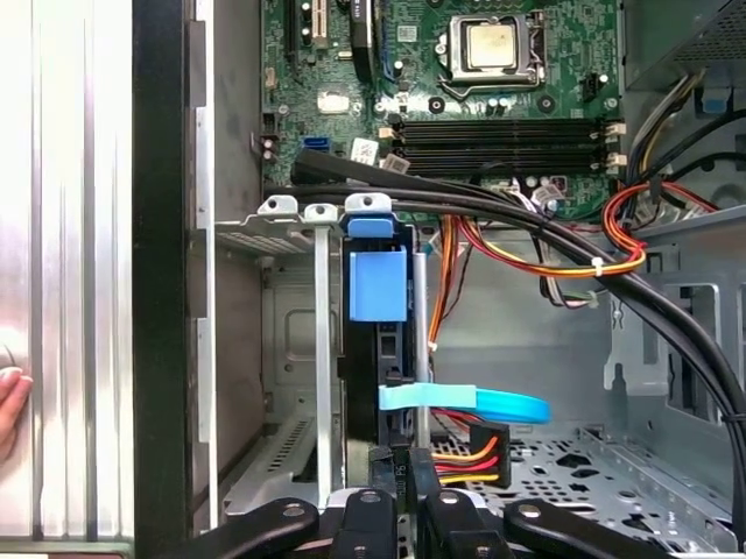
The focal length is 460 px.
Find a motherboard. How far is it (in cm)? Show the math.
Pixel: (447, 87)
Endpoints: (264, 109), (619, 109)
Size in the image = 619 − 264 = 355 px
True size ≈ 24.3 cm
Depth = focal length × true size / size in the image = 460 × 24.3 / 355 = 31.5 cm
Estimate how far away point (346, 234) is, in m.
0.181
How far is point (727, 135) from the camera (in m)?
0.320
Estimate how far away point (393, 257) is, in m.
0.173
